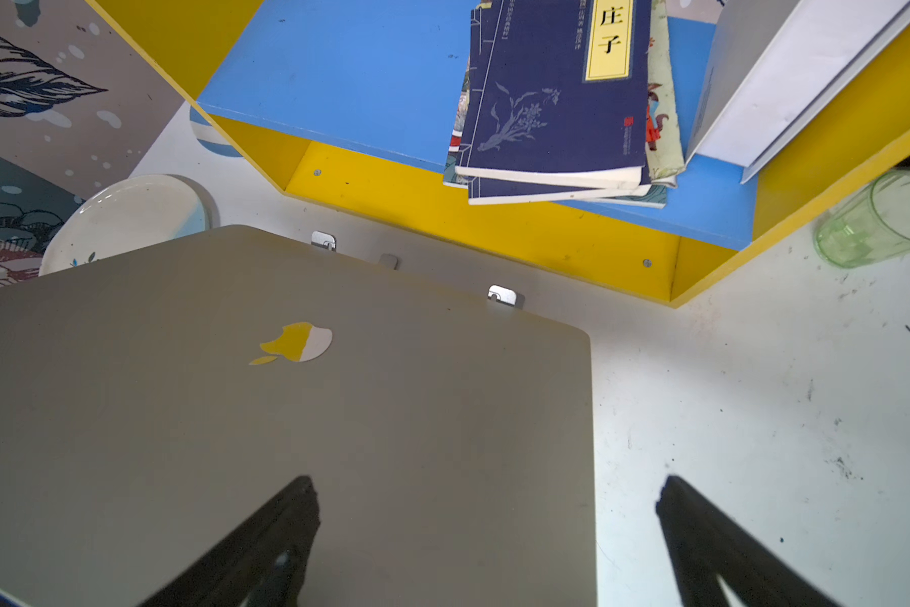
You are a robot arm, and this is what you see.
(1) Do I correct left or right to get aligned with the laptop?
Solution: left
